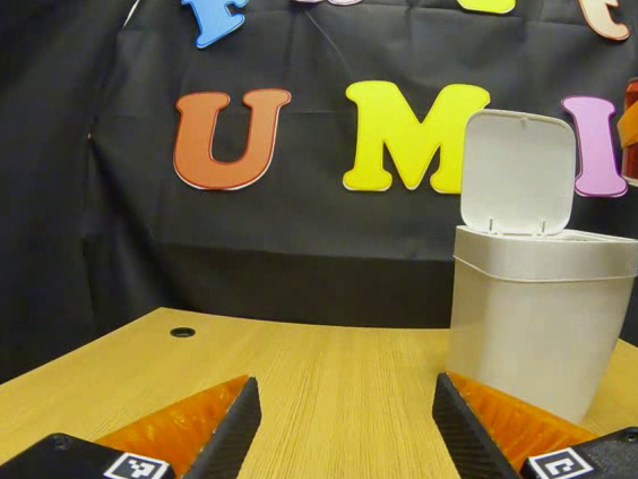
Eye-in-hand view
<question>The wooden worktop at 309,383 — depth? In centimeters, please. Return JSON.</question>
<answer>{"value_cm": 47.8}</answer>
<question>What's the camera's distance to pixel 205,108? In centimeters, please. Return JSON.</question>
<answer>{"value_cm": 81.0}</answer>
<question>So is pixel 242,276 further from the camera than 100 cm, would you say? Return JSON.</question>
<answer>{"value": false}</answer>
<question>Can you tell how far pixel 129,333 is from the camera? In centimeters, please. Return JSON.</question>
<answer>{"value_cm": 60.7}</answer>
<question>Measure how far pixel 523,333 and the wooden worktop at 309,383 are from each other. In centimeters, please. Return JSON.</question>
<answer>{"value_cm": 30.7}</answer>
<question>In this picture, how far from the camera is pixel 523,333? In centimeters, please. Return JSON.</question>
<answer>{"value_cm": 29.3}</answer>
